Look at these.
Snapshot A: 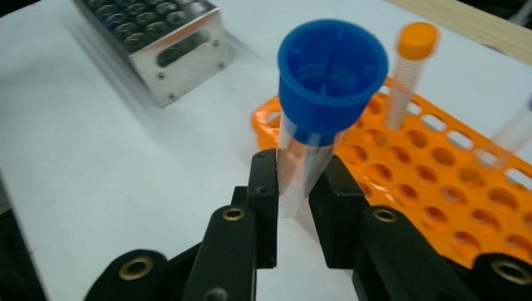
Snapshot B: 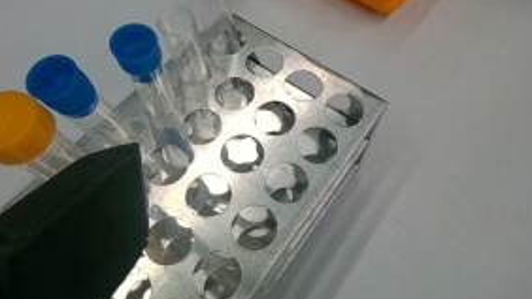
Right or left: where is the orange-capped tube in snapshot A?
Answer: right
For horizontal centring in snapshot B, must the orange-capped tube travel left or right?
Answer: right
